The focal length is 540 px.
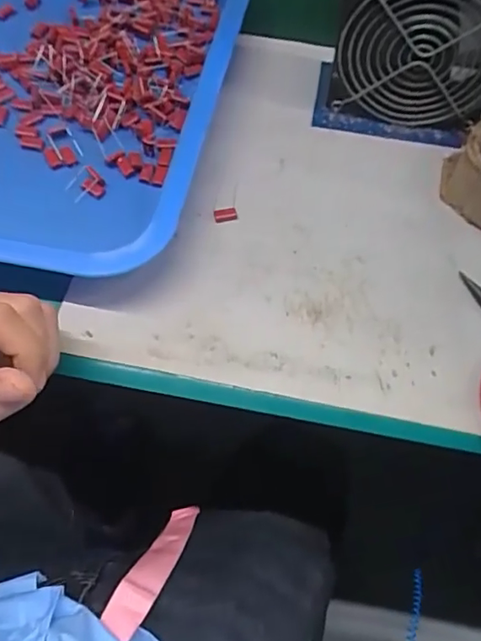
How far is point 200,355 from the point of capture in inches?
13.55

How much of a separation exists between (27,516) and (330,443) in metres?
0.308

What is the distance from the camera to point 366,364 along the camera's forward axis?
339mm

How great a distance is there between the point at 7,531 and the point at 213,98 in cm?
39.9

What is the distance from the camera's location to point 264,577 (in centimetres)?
47.4

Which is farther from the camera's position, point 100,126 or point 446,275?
point 100,126

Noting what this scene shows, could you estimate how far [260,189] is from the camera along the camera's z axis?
403mm

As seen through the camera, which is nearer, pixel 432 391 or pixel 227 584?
pixel 432 391

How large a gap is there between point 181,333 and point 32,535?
0.866 ft

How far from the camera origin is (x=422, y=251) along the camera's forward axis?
1.258 feet

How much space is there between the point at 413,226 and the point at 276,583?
1.083 ft

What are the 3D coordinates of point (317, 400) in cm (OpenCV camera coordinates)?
(4.8, 5.0, 33.1)

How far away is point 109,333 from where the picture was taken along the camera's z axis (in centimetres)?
35.1

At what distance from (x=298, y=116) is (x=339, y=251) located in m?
0.126

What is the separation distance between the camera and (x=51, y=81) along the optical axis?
41.9 centimetres

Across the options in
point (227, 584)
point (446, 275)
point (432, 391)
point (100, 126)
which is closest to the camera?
point (432, 391)

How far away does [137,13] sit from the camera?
46.2 centimetres

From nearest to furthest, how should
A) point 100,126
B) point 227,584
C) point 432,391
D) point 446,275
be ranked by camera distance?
point 432,391 < point 446,275 < point 100,126 < point 227,584

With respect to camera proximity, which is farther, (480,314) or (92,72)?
(92,72)

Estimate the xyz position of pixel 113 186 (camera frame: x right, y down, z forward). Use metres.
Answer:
(-0.090, -0.096, 0.397)

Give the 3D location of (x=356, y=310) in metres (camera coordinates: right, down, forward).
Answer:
(0.079, -0.007, 0.358)

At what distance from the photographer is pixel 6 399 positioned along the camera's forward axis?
25.0cm

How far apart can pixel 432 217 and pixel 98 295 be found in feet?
0.809
